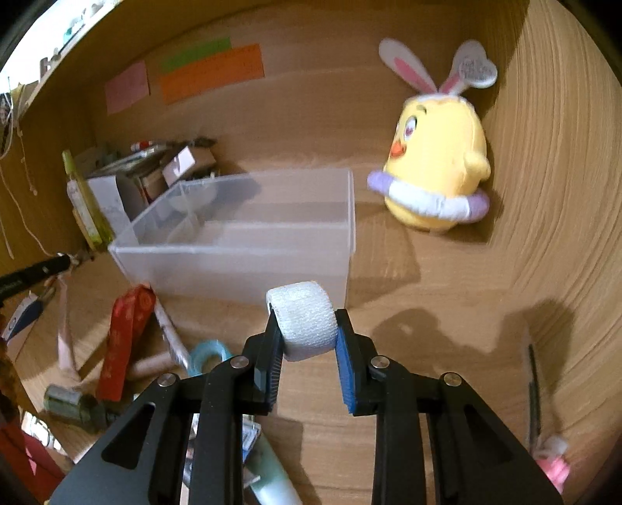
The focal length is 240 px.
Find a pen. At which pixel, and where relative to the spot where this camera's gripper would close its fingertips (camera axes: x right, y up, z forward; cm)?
(171,334), offset (-12.0, -3.1, 5.1)

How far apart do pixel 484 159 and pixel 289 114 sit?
297 mm

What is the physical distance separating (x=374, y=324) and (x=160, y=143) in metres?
0.473

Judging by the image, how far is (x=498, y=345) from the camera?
0.155m

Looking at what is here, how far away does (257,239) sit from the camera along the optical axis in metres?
0.314

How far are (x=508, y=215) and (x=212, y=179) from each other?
38.8 centimetres

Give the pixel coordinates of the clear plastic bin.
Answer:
(249, 253)

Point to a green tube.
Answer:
[272, 486]

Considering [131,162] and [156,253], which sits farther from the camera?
[131,162]

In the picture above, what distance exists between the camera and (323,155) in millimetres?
376

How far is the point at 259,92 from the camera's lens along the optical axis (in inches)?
12.46

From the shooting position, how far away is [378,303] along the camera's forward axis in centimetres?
21.5

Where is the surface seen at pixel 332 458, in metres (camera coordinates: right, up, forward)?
(0.017, -0.132, 0.116)

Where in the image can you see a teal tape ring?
(210, 350)

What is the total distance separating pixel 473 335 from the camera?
170 mm

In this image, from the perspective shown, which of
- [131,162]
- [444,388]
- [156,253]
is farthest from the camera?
[131,162]

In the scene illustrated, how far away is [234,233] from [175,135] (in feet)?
0.846

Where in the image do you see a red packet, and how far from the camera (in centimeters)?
[124,338], 17.1 centimeters

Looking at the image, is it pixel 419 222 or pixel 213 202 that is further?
pixel 213 202

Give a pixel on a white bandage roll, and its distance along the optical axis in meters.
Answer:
(303,324), 0.101 meters

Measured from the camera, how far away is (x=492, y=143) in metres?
0.212

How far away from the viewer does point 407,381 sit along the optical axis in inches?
2.59

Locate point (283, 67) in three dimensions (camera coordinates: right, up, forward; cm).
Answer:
(-3.5, 29.6, 28.4)
